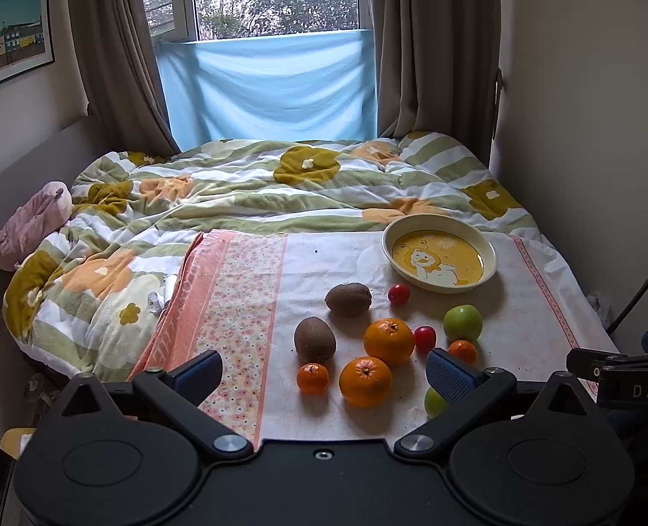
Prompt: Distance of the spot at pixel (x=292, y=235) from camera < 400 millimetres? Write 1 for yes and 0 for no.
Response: 0

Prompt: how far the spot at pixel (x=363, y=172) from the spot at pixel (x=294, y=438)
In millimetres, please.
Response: approximately 931 millimetres

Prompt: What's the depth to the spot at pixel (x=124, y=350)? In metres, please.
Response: approximately 0.614 metres

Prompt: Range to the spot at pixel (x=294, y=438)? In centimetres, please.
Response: approximately 30.9 centimetres

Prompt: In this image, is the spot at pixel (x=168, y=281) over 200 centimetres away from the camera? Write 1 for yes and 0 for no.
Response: 0

